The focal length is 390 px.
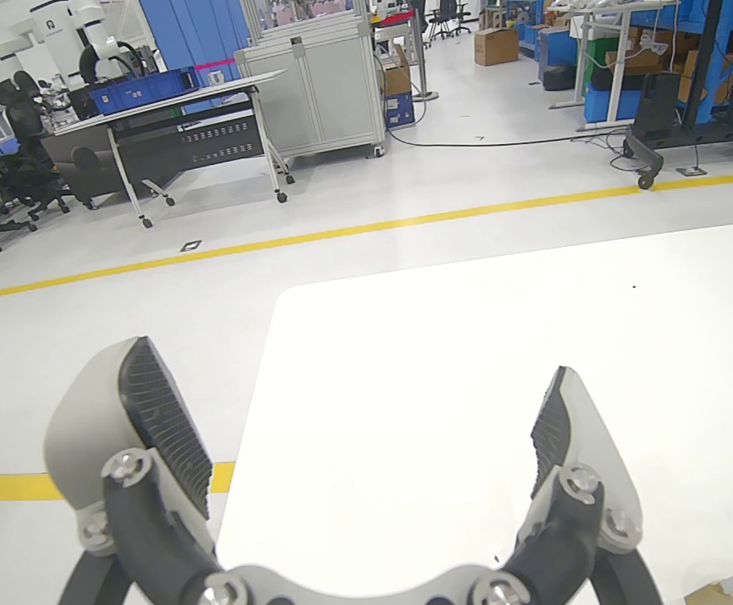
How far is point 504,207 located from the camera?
2.06 metres

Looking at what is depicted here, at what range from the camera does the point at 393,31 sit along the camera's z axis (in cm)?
403.5

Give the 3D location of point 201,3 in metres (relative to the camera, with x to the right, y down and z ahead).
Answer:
(-1.851, -3.348, 4.534)

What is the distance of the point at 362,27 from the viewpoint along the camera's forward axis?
2.63 m

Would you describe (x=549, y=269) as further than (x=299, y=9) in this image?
No

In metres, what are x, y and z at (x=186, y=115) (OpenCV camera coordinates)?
(-1.214, -1.256, 2.707)

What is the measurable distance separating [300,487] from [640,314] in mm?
363

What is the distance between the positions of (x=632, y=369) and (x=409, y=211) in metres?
1.97

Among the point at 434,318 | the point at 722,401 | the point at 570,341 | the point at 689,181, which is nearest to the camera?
the point at 722,401

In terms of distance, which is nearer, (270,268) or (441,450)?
(441,450)

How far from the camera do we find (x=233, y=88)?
2.56m

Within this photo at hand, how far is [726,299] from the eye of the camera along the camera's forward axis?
1.210 ft

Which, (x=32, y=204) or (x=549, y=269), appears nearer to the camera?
(x=549, y=269)

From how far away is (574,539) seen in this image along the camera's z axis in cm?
6.7

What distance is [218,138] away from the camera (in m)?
2.77

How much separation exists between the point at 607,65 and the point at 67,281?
141.60 inches

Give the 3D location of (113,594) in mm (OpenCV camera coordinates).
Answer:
(-51, 57, 67)

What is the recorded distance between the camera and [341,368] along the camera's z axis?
0.39 meters

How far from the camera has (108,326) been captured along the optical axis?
6.013ft

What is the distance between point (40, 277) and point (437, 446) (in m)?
3.07

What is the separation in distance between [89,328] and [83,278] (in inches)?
25.02

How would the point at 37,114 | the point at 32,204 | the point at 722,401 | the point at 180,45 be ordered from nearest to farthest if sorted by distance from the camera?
the point at 722,401 → the point at 37,114 → the point at 32,204 → the point at 180,45

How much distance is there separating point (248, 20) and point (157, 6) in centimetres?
269.1
